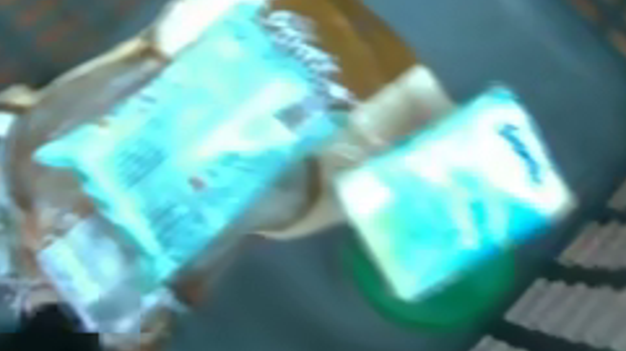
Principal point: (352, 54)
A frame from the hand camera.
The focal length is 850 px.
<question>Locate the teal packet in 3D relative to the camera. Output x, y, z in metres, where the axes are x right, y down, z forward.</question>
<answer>(-0.073, 0.039, 0.363)</answer>
